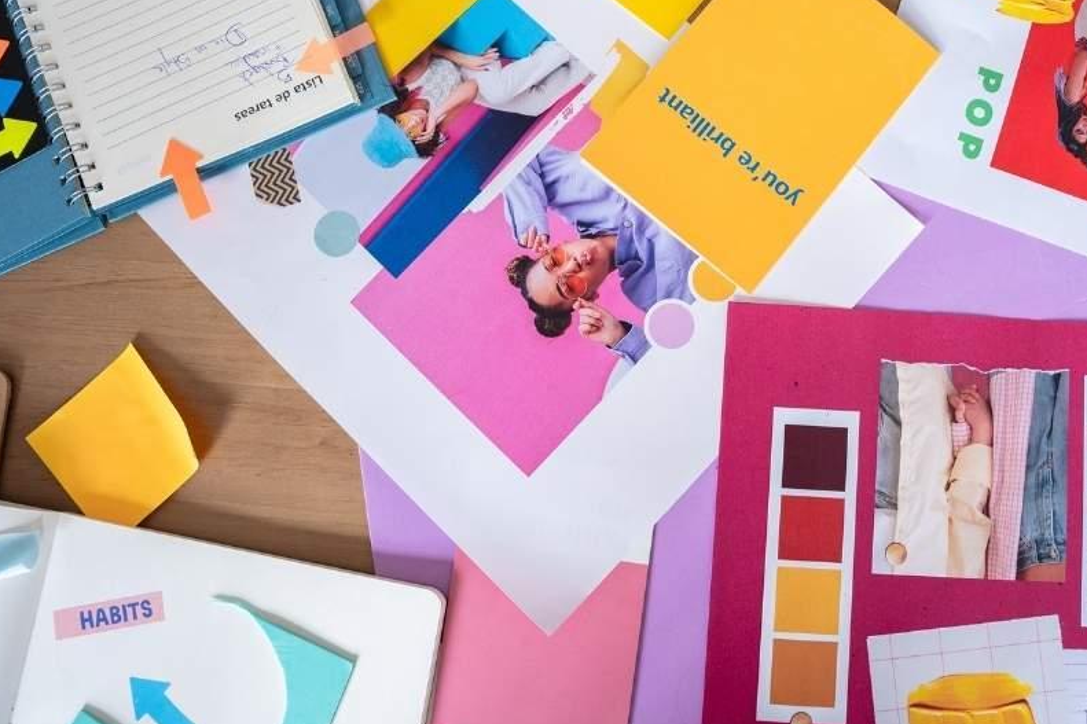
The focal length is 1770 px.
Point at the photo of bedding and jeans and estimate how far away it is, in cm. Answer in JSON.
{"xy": [970, 474], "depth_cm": 93.9}
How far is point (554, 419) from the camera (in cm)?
94.2
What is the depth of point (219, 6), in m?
0.973
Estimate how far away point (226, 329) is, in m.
0.952
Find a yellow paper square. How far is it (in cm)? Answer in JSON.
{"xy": [760, 107], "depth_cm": 96.5}
